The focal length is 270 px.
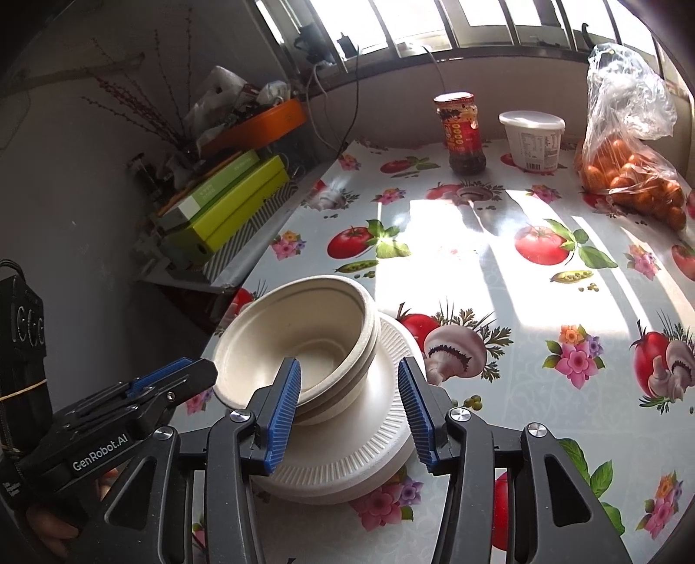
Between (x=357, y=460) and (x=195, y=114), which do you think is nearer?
(x=357, y=460)

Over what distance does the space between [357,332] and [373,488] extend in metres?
0.116

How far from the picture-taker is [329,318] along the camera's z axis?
8.72 inches

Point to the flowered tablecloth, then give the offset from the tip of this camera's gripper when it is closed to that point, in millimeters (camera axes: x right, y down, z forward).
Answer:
(499, 282), offset (146, -48, 98)

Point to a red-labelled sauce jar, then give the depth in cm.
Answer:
(462,135), 33.0 cm

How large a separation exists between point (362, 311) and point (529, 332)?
14.2 centimetres

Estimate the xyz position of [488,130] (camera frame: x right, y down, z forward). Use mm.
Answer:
(313, -365, 450)

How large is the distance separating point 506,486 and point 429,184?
0.418 m

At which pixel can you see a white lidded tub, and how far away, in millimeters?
[532, 139], 282 millimeters

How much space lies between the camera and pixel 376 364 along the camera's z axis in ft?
0.682

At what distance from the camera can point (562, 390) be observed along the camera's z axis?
14.1 cm

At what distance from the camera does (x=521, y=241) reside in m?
0.248

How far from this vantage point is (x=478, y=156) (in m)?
0.355

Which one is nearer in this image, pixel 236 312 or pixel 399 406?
pixel 399 406

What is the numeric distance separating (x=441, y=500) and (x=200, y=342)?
118.7 cm

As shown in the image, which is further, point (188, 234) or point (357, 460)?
point (188, 234)

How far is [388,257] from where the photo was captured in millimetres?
311

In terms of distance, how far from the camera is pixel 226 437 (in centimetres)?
6.5

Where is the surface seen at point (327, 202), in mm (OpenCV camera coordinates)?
(-35, -165, 458)

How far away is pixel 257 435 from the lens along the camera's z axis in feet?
0.239
